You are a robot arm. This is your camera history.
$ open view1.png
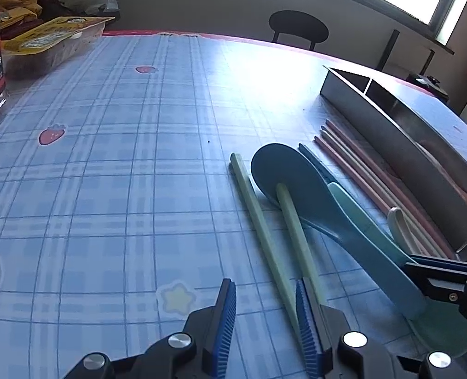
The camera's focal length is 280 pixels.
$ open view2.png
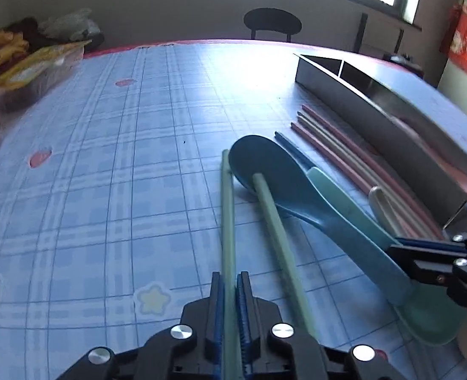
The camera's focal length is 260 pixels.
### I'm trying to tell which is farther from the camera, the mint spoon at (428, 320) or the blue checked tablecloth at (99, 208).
The blue checked tablecloth

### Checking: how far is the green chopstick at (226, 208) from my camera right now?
6.3 in

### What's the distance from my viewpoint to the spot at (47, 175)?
6.9 in

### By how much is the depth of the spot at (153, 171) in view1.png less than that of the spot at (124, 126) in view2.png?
1.5 in

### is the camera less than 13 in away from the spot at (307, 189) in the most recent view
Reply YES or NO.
YES

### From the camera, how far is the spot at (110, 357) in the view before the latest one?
3.9 in

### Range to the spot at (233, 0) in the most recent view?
38.8 in

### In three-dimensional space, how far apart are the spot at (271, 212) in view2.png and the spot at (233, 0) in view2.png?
48.2 in

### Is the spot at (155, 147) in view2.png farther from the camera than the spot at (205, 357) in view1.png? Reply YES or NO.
YES

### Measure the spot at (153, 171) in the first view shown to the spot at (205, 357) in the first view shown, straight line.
5.5 in

